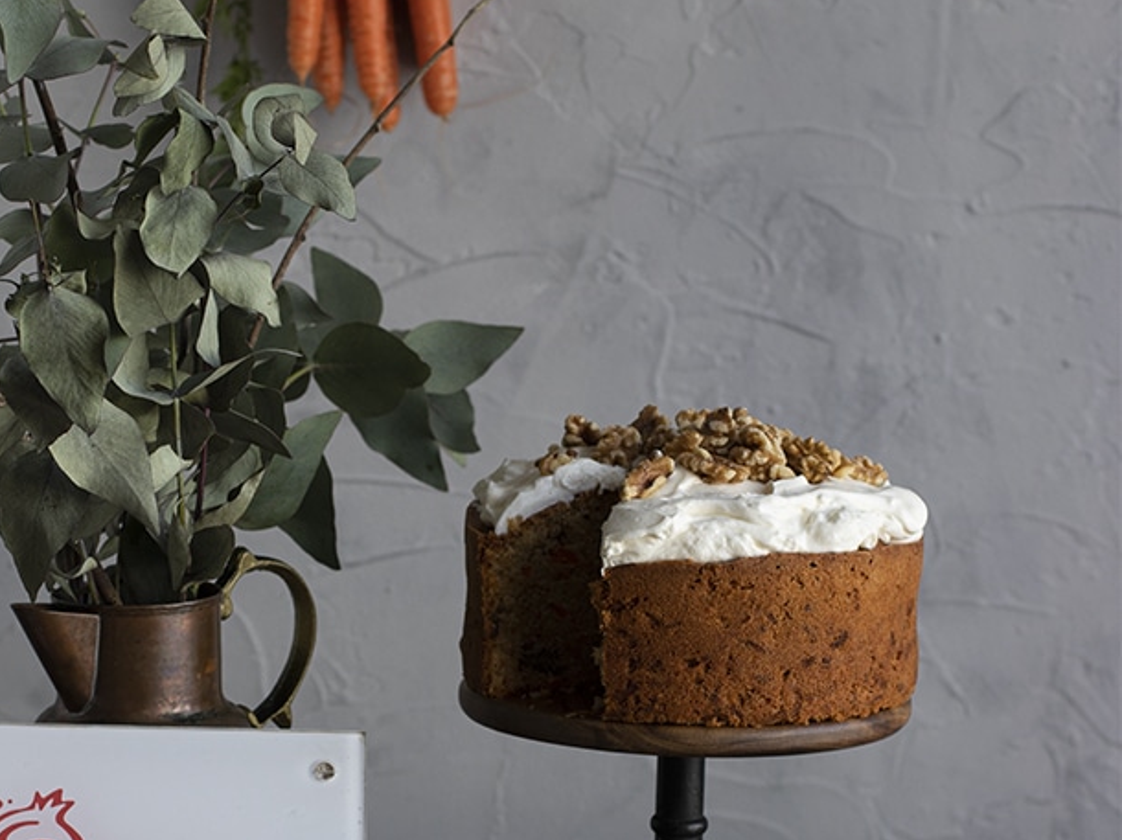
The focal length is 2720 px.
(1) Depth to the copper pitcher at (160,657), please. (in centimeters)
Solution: About 105.0 centimeters.
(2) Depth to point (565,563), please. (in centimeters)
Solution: About 117.5 centimeters.
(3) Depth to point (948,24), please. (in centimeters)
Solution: About 164.2 centimeters.
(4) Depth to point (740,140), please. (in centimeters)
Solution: About 164.9 centimeters.
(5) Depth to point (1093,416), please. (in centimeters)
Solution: About 167.0 centimeters.
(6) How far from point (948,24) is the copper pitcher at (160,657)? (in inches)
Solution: About 31.5 inches.
